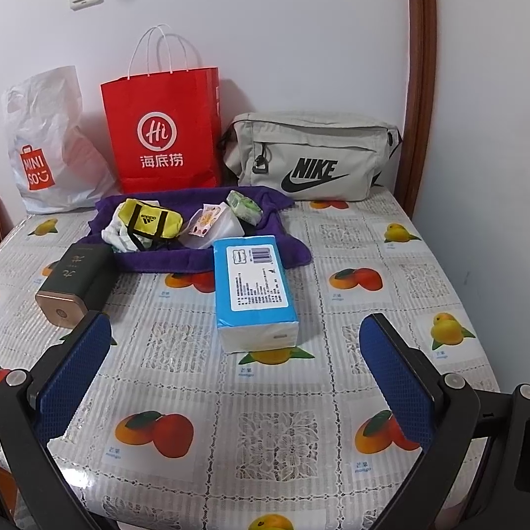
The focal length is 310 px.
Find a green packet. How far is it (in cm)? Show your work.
Position in the image: (243, 206)
Endpoints: (226, 199), (261, 218)
Apparent size = √((261 − 226)² + (218 − 199)²) = 40 px
Physical size ≈ 7.4 cm
Distance = focal length × physical size ÷ apparent size = 310 × 7.4 ÷ 40 = 57.4 cm
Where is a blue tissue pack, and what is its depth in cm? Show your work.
Position in the image: (254, 292)
Endpoints: (215, 296), (290, 293)
Apparent size = √((290 − 215)² + (296 − 293)²) = 75 px
Physical size ≈ 8.8 cm
Distance = focal length × physical size ÷ apparent size = 310 × 8.8 ÷ 75 = 36.4 cm
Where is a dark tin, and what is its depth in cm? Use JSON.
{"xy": [79, 285], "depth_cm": 35.7}
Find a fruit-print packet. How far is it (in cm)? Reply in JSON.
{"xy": [205, 222], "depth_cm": 51.4}
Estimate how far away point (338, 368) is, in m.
0.31
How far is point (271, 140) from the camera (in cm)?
59.5
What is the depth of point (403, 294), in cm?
40.0
